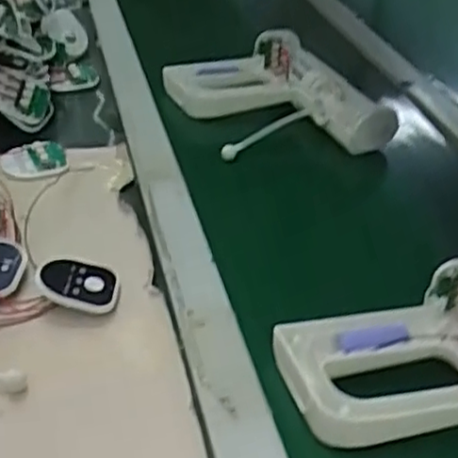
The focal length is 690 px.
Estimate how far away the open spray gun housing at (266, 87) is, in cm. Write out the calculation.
Edge pixels: (188, 116), (389, 107)
Real size: about 22.3 cm
Apparent size = sqrt((389 - 188)^2 + (116 - 107)^2) = 201 px
Depth = focal length * real size / apparent size = 690 * 22.3 / 201 = 76.6 cm
